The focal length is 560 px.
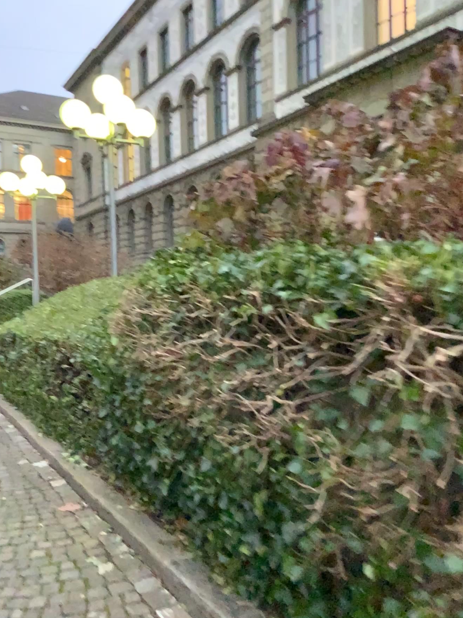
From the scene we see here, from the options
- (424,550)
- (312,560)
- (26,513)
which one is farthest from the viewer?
(26,513)

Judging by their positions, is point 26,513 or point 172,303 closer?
point 172,303

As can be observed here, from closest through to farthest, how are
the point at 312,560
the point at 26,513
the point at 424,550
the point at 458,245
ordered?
the point at 424,550
the point at 458,245
the point at 312,560
the point at 26,513

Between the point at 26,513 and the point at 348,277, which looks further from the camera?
the point at 26,513

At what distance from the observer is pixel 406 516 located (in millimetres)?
1651

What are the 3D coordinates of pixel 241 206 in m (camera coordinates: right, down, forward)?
(0.06, -0.64, 3.44)

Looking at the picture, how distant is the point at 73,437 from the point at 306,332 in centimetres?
289

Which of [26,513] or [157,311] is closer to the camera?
[157,311]

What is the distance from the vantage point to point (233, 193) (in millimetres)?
3194

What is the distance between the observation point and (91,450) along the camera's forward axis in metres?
4.29

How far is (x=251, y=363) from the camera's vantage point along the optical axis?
99.7 inches

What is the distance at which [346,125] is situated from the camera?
3.40 metres

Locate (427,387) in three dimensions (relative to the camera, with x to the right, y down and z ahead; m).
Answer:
(0.61, 0.24, 1.71)

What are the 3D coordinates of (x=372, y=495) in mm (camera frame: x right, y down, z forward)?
(448, 592, 1768)

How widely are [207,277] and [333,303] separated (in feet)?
3.29

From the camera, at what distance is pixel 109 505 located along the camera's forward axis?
354 cm

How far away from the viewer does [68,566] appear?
2.87 meters

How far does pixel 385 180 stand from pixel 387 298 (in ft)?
3.91

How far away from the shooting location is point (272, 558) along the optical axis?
7.18ft

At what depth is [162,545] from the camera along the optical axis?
2.95 meters

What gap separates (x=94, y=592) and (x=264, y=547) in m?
0.94

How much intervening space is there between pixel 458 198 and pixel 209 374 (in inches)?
56.0

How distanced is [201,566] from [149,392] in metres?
0.97
